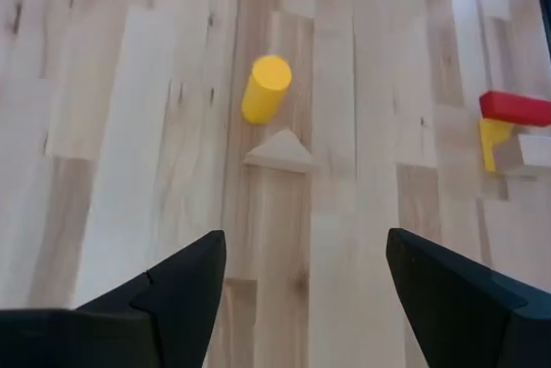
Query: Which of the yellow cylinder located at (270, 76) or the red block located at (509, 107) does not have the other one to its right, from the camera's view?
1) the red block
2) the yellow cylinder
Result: 1
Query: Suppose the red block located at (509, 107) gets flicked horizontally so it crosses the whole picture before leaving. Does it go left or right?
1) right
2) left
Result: 2
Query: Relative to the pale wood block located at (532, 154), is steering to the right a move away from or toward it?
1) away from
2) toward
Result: 2
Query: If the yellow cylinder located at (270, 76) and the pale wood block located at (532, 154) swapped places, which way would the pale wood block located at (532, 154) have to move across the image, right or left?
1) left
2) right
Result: 1
